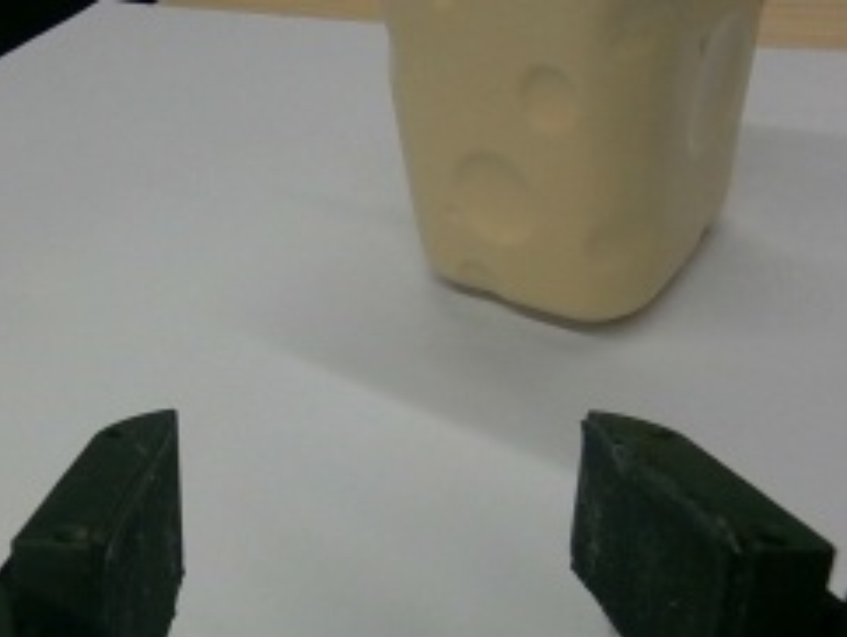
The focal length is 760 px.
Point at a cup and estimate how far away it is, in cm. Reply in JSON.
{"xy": [565, 96], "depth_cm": 17.9}
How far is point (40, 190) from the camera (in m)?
0.396
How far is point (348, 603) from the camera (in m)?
0.193
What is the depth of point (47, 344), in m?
0.302
